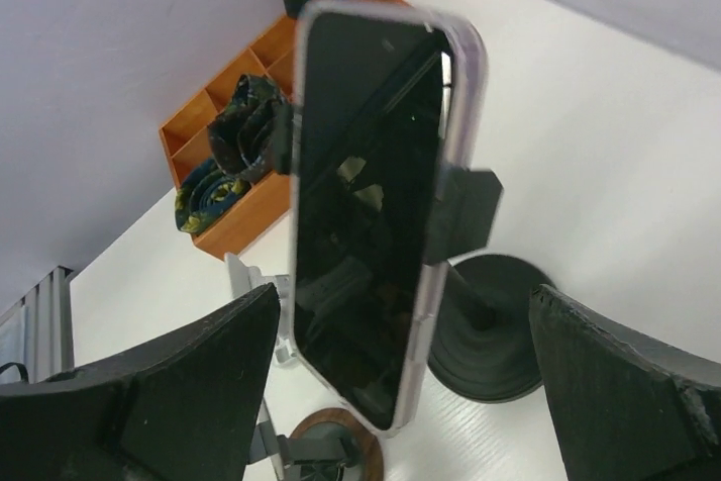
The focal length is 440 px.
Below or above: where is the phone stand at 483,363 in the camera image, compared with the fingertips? below
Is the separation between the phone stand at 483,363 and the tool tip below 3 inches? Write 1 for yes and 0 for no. 0
